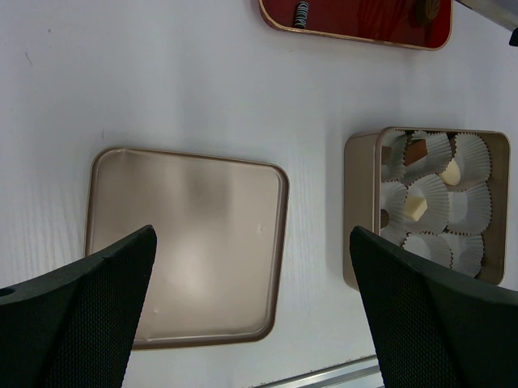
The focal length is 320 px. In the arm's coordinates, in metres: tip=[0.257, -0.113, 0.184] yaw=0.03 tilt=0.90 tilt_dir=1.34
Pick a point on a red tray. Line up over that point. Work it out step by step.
Red tray: pixel (385, 22)
Spot straight below the gripper: (200, 210)
Offset right in the picture: about 0.210 m
Offset up in the picture: about 0.212 m
Picture right, in the arm's axes = (cos(yaw), sin(yaw)) = (cos(0.03), sin(0.03)) = (1.000, 0.030)
Picture up, in the arm's axes = (-sin(yaw), cos(yaw)) = (-0.030, 1.000)
Move = offset right * picture right + offset up * picture up = 0.210 * (1.000, 0.030) + 0.212 * (-0.030, 1.000) = (0.204, 0.218) m
Target = tip + move = (0.257, -0.113) + (0.204, 0.218) = (0.461, 0.105) m
Length of the move = sqrt(0.204^2 + 0.218^2) = 0.299 m
Lined up before moving (within 0.02 m)? 0.299 >= 0.02, so no
